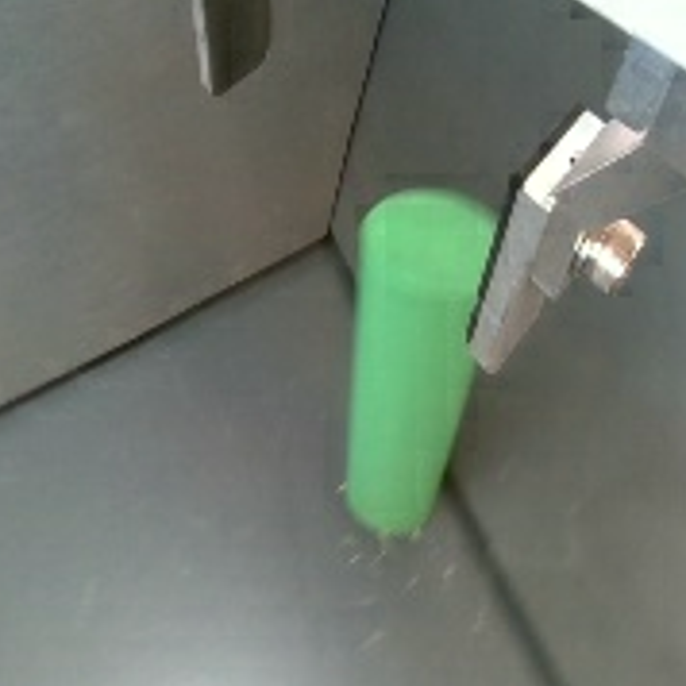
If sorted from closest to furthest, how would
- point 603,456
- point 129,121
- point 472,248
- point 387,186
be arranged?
1. point 472,248
2. point 603,456
3. point 129,121
4. point 387,186

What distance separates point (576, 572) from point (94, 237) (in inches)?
10.29

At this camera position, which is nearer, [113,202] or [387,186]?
[113,202]

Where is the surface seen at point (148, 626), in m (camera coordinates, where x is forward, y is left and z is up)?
(0.276, 0.089, -0.097)

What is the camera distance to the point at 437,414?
21.5 centimetres

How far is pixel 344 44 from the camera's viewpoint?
0.343 meters

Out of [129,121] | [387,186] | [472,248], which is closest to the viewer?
[472,248]

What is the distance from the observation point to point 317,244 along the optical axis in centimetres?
36.7

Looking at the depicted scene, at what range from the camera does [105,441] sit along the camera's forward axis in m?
0.311

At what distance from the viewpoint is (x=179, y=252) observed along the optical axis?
0.329 meters

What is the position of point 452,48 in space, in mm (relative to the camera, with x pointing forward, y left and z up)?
(319, -58, 118)

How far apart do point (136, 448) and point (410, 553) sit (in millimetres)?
144

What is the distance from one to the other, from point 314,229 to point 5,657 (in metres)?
0.225

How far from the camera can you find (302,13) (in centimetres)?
33.1

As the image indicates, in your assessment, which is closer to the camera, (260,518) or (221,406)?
(260,518)

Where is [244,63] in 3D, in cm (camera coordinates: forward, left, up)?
(14.0, 2.3, 5.0)

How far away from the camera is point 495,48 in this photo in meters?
0.304

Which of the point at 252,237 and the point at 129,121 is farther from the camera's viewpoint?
the point at 252,237

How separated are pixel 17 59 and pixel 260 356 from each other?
16.8 centimetres

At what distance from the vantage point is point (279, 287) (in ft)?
1.160

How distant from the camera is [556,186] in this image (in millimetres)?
108

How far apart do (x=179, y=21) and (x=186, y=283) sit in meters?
0.106

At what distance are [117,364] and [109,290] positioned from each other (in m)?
0.031
